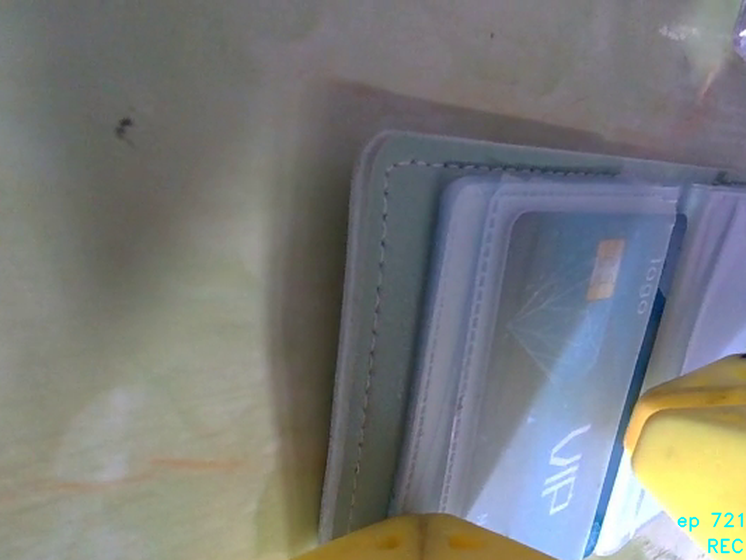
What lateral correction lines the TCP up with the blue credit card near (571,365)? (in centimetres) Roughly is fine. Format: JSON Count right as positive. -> {"right_cm": 3}
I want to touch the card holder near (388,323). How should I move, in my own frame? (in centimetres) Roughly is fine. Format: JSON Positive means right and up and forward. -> {"right_cm": 0, "up_cm": 4, "forward_cm": 0}
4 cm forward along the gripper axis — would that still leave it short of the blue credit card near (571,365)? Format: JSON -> {"value": false}
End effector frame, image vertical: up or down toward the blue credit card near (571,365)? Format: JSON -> {"value": "up"}
